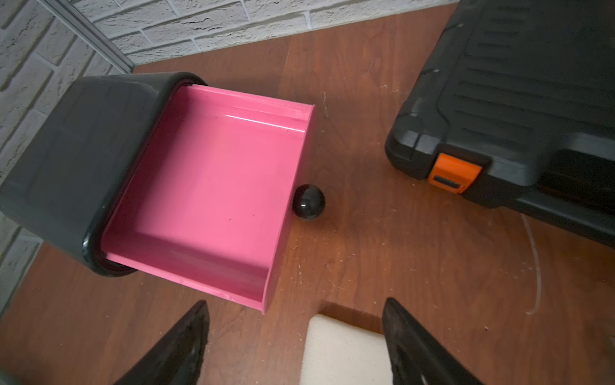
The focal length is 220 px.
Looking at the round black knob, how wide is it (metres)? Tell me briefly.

Approximately 0.027 metres.

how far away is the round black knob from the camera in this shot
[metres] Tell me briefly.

Roughly 0.181 metres.

